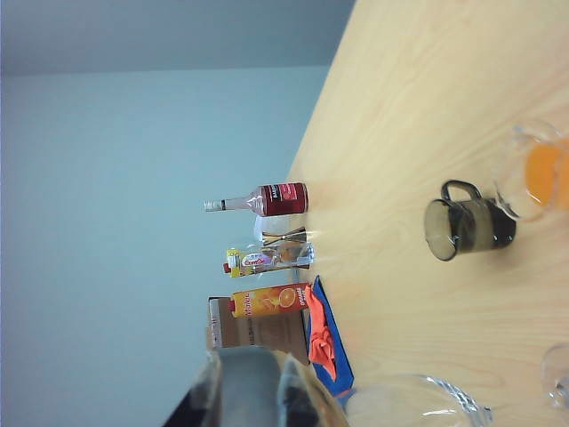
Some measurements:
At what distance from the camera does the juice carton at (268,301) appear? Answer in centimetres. Depth: 120.9 cm.
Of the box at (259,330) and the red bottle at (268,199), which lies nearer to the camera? The red bottle, it seems.
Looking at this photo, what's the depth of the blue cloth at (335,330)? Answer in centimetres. It's about 100.1 cm away.
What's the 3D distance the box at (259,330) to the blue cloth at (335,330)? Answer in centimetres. Around 39.9 cm.
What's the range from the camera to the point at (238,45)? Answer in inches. The camera is 98.4 in from the point at (238,45).
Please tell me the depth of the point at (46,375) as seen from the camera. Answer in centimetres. Depth: 200.2 cm.
